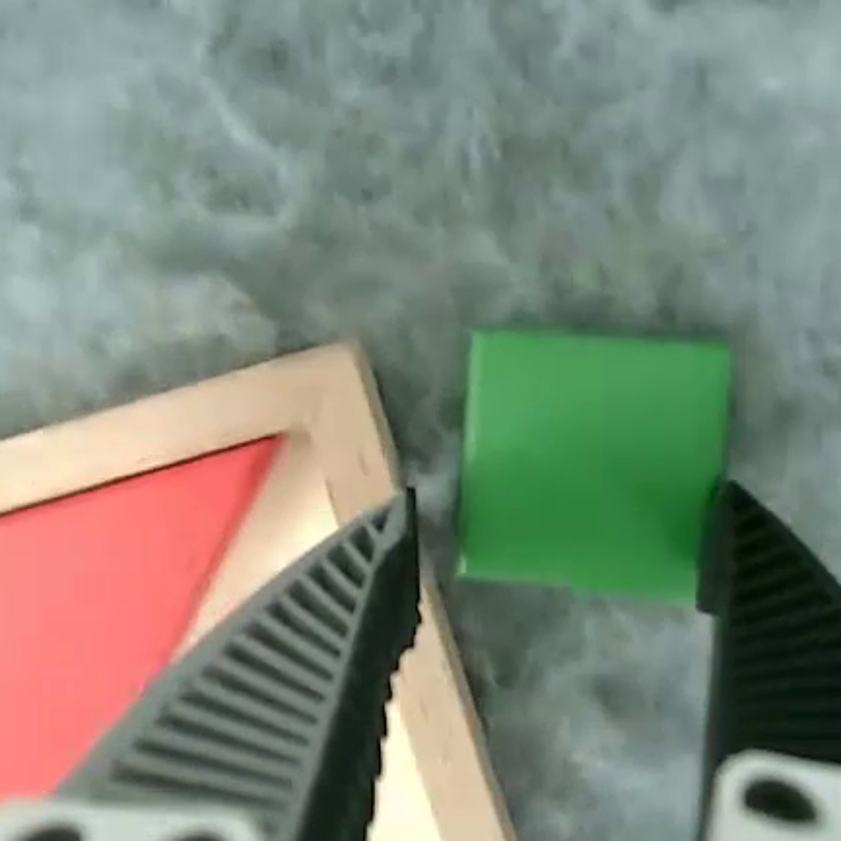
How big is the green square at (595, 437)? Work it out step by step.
Actual size: about 3.5 cm
Edge pixels: (585, 592), (602, 336)
Size in pixels = sqrt((602 - 585)^2 + (592 - 336)^2) = 257 px
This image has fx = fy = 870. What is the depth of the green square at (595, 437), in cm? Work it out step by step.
Distance from the camera = focal length * actual size / size in pixels = 870 * 3.5 / 257 = 11.8 cm
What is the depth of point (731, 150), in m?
0.12
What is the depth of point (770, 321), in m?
0.12
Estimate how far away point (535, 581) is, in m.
0.12
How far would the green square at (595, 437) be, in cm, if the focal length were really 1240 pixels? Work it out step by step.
Distance from the camera = focal length * actual size / size in pixels = 1240 * 3.5 / 257 = 16.9 cm
